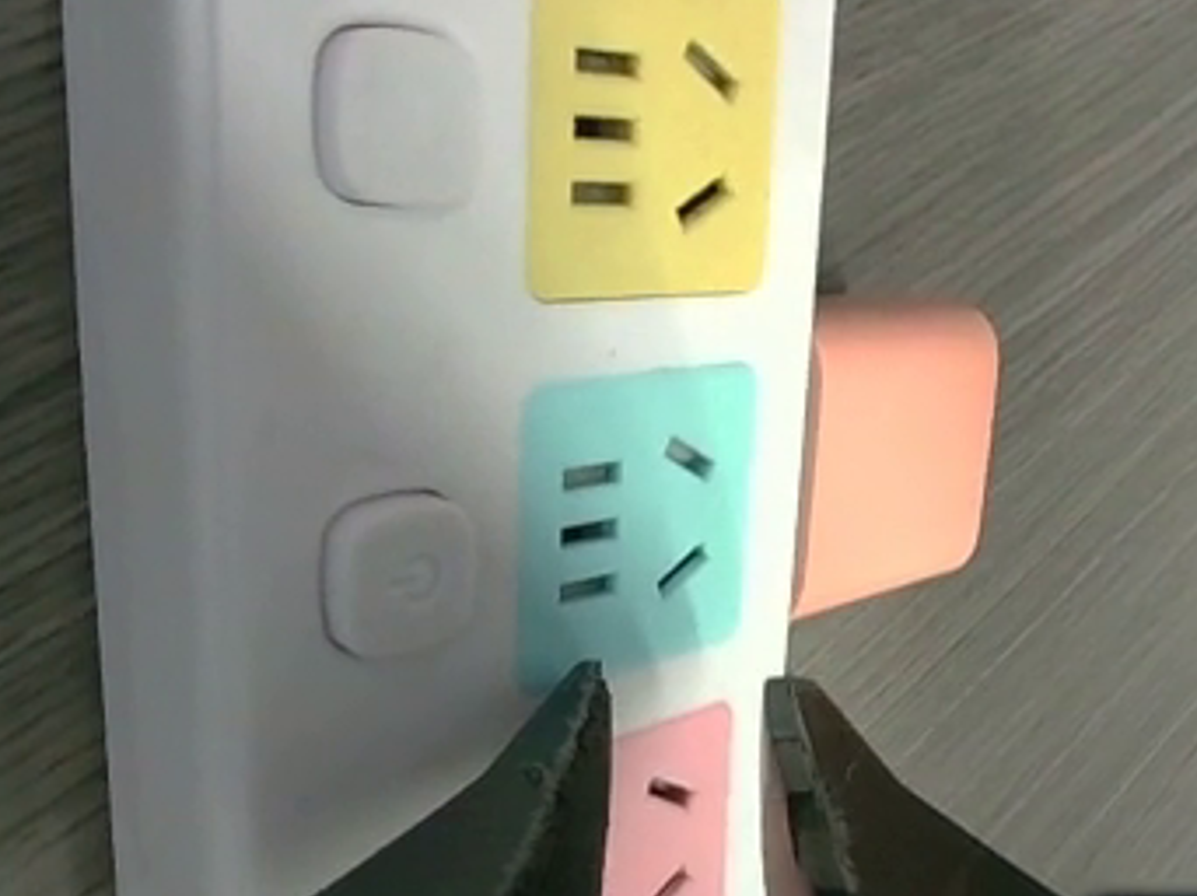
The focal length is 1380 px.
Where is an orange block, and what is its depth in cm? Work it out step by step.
Position in the image: (894, 456)
Edges: (888, 593), (911, 303)
Size in pixels = sqrt((911 - 888)**2 + (593 - 303)**2) = 291 px
True size ~ 4.0 cm
Depth = focal length * true size / size in pixels = 1380 * 4.0 / 291 = 19.0 cm
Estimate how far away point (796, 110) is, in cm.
15.4
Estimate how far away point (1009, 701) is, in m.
0.282
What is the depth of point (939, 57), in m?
0.218
